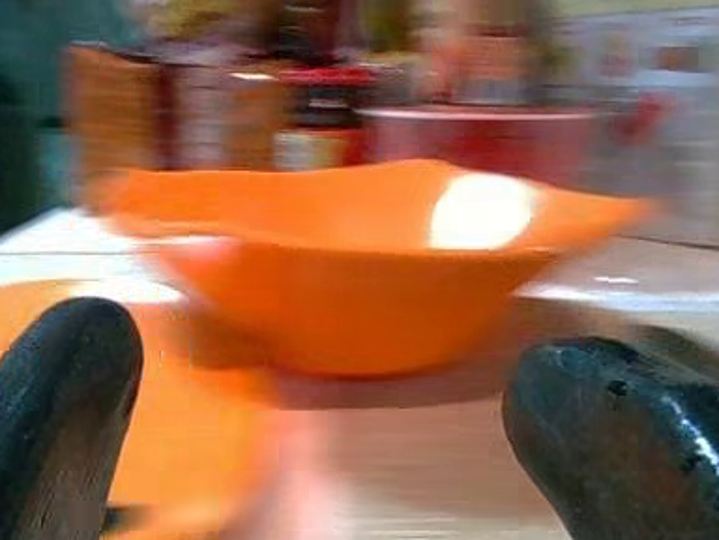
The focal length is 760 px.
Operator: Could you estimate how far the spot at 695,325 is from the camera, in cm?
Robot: ~32.1 cm
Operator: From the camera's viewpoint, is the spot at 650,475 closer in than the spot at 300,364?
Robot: yep
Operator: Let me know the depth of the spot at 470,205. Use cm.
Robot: ~34.3 cm
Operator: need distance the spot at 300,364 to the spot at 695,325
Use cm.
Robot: ~17.1 cm
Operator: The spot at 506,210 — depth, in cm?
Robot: ~32.4 cm
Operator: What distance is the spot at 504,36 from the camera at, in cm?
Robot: ~44.2 cm
